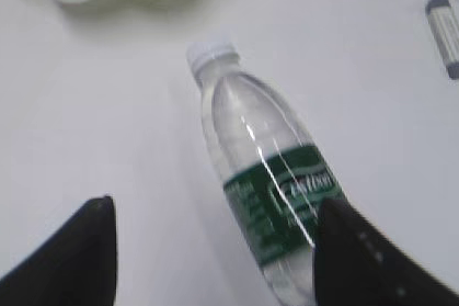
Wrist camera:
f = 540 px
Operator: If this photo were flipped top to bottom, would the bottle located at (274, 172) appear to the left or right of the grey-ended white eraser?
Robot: Left
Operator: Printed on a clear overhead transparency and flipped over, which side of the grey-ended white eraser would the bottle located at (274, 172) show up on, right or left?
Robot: Right
